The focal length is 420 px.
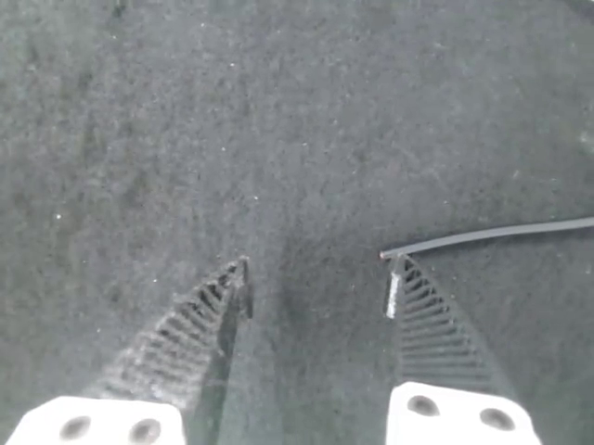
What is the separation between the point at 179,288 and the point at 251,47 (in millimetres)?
81

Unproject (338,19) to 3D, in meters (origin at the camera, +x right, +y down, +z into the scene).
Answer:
(0.015, -0.063, 0.134)

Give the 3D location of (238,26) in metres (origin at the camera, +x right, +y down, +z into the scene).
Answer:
(-0.017, -0.061, 0.136)

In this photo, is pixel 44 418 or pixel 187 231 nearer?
pixel 44 418

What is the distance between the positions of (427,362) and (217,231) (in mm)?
76

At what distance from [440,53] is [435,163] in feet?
0.114

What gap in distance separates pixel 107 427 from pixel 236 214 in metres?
0.075

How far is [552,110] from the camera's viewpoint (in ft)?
0.428

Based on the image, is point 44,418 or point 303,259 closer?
point 44,418

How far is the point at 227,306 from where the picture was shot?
0.103m

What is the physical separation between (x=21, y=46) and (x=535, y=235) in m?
0.176

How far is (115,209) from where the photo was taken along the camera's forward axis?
0.138 metres

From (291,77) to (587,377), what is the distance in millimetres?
131

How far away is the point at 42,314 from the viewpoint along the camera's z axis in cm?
14.0

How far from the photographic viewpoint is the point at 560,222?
0.129 meters

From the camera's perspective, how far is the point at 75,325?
0.457 feet

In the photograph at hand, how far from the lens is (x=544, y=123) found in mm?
131

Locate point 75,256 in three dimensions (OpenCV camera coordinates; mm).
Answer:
(-71, 13, 139)

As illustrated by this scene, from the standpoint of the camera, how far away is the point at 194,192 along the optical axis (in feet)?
0.449

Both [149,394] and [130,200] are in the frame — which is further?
[130,200]

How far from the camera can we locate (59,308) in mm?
139
